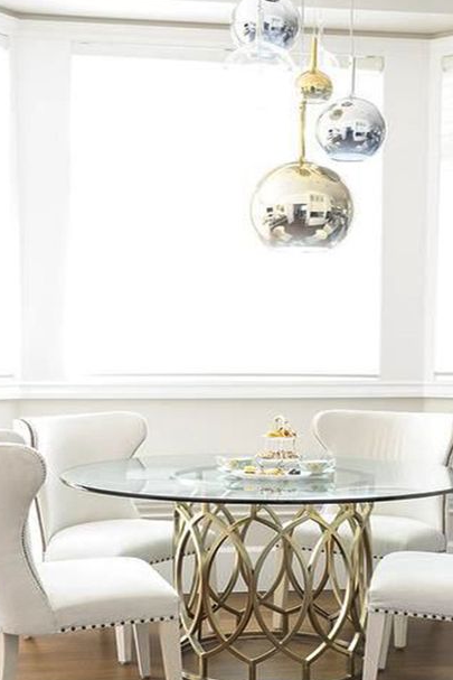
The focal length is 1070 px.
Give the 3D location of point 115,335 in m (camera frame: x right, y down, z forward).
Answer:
(-0.54, -0.02, 5.20)

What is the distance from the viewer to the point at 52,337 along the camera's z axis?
202 inches

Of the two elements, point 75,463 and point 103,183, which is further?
point 103,183

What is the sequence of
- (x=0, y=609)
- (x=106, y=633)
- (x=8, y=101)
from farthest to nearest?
(x=8, y=101) → (x=106, y=633) → (x=0, y=609)

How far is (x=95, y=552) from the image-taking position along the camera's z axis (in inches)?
148

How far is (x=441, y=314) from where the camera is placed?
17.3ft

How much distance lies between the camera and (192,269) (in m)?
5.24

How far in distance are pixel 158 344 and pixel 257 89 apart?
80.8 inches

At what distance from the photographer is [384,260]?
17.4 ft

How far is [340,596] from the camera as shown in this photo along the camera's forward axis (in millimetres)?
3725

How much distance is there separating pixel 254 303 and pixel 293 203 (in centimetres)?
218

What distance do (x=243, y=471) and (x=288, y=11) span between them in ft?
4.80

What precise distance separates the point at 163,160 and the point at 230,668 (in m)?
2.53

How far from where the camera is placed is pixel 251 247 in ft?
17.3

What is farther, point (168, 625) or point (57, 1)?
point (57, 1)

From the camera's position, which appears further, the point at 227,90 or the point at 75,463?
the point at 227,90

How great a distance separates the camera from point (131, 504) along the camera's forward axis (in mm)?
4303

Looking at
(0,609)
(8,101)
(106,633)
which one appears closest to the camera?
(0,609)

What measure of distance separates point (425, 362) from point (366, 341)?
31 cm

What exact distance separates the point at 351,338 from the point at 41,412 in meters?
1.57

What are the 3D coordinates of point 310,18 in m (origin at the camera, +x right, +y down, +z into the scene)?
(0.39, -1.50, 5.07)

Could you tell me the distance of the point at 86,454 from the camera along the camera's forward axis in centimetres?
427

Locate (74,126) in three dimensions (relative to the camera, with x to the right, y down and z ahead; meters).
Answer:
(-0.73, -1.02, 5.15)
